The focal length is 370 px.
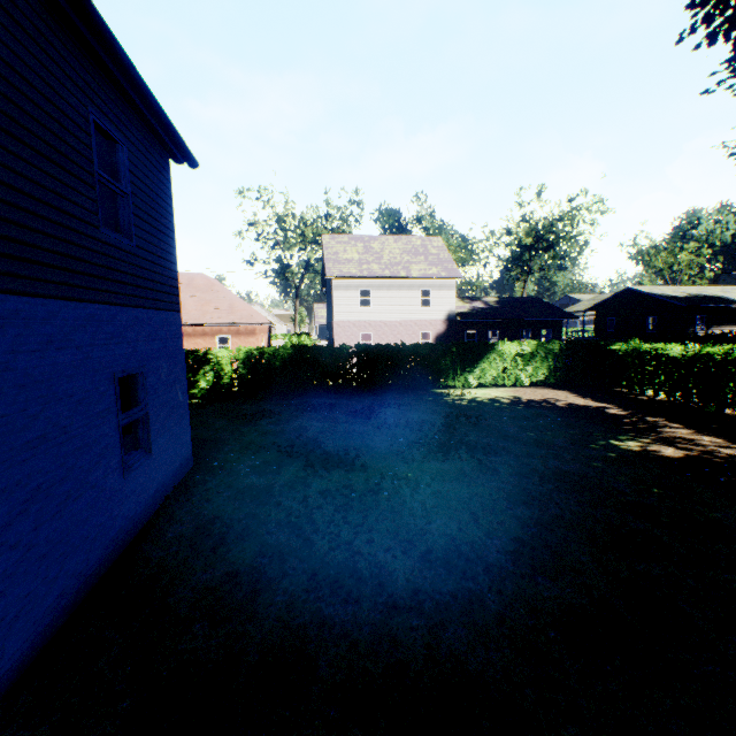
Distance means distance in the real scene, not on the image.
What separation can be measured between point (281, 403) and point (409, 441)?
23.3 ft

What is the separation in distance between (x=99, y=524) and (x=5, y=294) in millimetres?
3017

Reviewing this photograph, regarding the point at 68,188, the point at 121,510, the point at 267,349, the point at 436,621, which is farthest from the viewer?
the point at 267,349

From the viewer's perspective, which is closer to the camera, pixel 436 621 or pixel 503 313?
pixel 436 621

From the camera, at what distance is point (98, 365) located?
15.9 feet

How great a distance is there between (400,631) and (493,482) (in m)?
4.18

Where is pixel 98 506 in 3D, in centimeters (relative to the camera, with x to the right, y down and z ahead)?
(-346, 178, 473)

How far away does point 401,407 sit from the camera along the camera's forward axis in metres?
14.1

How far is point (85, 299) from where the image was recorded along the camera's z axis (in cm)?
461

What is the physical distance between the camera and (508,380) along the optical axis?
1900 centimetres

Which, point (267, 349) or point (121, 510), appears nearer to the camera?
point (121, 510)

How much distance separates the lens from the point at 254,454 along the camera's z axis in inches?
361

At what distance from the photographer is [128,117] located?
5.93m

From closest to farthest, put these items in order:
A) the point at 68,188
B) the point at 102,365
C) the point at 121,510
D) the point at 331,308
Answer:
1. the point at 68,188
2. the point at 102,365
3. the point at 121,510
4. the point at 331,308

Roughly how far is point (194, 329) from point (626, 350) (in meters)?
26.9

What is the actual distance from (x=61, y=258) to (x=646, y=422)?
14.5 metres

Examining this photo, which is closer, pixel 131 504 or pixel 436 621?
pixel 436 621

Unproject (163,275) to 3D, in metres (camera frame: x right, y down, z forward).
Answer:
(-3.98, -1.81, 7.18)

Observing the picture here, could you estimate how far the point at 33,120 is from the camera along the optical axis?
12.5 feet

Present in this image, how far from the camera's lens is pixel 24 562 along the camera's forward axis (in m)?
3.50

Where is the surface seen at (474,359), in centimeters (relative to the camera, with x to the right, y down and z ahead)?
(507, -41, 1753)

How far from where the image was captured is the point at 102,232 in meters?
5.04

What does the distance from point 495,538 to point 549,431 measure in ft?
20.6
